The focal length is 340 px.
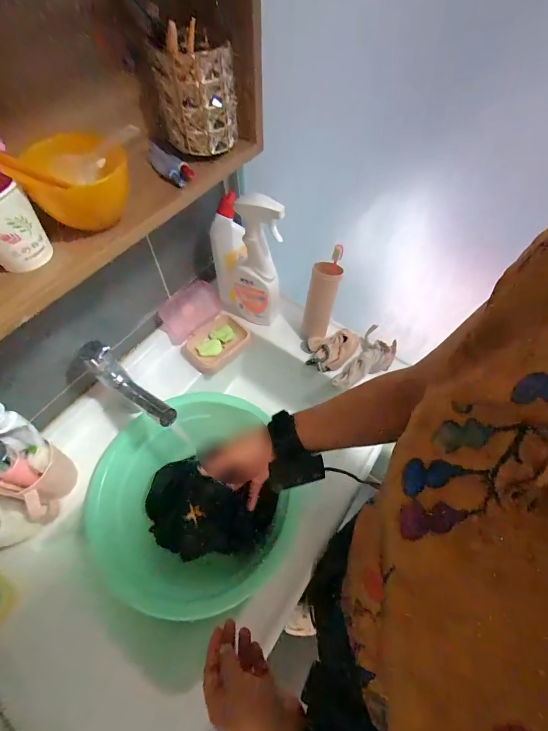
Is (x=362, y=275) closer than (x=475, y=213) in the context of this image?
No

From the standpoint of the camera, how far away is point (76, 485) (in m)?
0.57

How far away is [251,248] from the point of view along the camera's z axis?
1.921 feet

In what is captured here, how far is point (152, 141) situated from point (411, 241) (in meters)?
0.42

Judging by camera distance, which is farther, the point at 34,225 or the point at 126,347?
the point at 126,347

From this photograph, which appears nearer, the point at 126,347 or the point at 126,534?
the point at 126,534

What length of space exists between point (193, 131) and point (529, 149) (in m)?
0.40

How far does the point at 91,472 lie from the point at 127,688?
0.31 metres

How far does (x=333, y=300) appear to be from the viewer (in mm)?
693

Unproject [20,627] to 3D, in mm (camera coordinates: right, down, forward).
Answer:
(-345, 357, 462)

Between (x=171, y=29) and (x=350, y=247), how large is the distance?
37.7cm

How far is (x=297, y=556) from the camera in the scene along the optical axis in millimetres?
492

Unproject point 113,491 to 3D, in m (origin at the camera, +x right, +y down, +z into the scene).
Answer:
(-0.279, 0.219, 0.590)

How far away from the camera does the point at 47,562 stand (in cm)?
50.2

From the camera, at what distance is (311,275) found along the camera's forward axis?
654 millimetres

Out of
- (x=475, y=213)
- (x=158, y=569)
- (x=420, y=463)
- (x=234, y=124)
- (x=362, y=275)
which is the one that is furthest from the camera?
(x=362, y=275)

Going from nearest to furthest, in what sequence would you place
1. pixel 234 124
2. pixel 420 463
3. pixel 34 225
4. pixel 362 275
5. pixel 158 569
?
pixel 420 463
pixel 34 225
pixel 234 124
pixel 158 569
pixel 362 275

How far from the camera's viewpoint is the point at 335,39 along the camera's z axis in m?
0.32

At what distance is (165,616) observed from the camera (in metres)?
0.47

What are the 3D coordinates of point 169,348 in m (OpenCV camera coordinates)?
(-0.224, -0.036, 0.726)

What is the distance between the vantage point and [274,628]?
0.43 m

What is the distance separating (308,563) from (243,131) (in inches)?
24.46

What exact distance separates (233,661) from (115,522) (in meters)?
0.31
